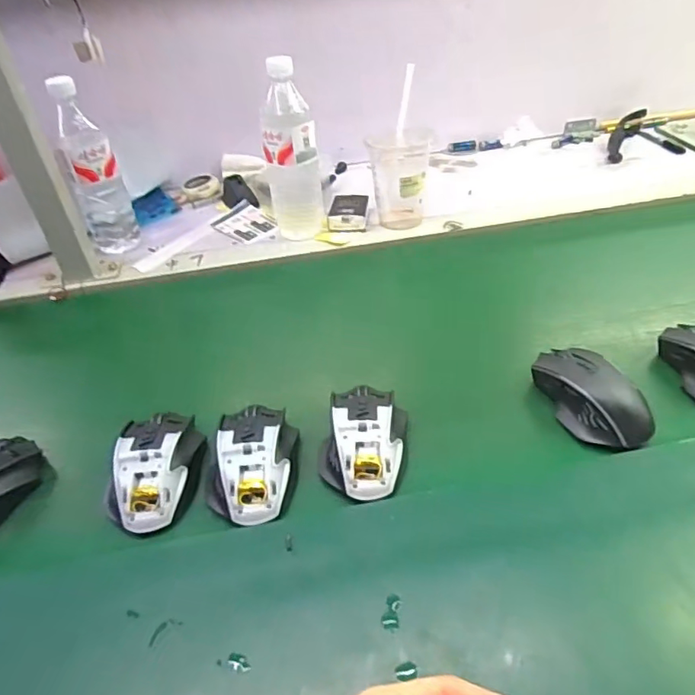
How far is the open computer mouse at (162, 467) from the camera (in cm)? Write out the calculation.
Endpoints: (156, 414), (155, 533)
Real span: about 10.1 cm
Span in the image = sqrt((156 - 155)^2 + (533 - 414)^2) = 119 px
Focal length: about 540 px
Distance = focal length * real span / span in the image = 540 * 10.1 / 119 = 45.8 cm
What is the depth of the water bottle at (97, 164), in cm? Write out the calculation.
Endpoints: (59, 75), (122, 253)
Real span: about 24.8 cm
Span in the image = sqrt((122 - 59)^2 + (253 - 75)^2) = 189 px
Distance = focal length * real span / span in the image = 540 * 24.8 / 189 = 70.9 cm
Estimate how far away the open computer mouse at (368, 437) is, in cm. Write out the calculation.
Endpoints: (363, 385), (363, 502)
Real span: about 10.1 cm
Span in the image = 502 - 385 = 117 px
Distance = focal length * real span / span in the image = 540 * 10.1 / 117 = 46.6 cm
